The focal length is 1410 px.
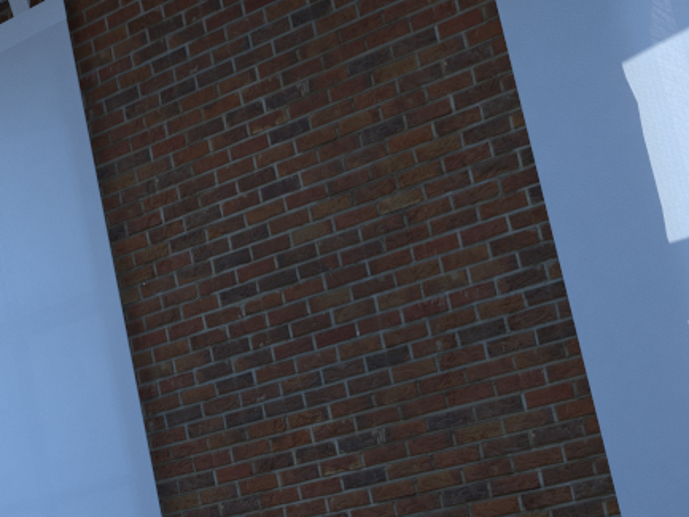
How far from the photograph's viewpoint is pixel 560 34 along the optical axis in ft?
15.3

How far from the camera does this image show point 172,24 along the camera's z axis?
5.61 meters

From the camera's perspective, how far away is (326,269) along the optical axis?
5179mm

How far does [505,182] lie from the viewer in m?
4.83

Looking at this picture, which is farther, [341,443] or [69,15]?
[69,15]

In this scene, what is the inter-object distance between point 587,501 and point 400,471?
2.28ft

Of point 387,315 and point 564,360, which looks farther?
point 387,315

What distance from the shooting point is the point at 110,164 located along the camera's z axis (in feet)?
18.8

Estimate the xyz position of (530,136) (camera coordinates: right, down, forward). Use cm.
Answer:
(61, -40, 471)

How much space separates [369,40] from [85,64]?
1.36m

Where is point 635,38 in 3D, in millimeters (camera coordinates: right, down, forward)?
(912, -688, 4550)

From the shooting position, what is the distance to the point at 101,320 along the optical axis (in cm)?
563

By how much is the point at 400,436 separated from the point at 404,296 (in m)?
0.49

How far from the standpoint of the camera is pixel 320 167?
5.22m

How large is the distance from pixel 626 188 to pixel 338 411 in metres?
1.33

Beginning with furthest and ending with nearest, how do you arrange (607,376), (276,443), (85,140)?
(85,140) → (276,443) → (607,376)

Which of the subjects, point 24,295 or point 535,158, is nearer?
point 535,158

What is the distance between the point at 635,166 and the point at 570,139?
239 mm

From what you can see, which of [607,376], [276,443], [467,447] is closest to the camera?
[607,376]

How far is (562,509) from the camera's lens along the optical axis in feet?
15.3

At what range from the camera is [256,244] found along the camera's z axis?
5344mm

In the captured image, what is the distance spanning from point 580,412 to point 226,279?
4.92 feet

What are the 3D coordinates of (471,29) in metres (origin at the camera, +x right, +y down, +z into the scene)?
(0.43, -0.79, 4.93)
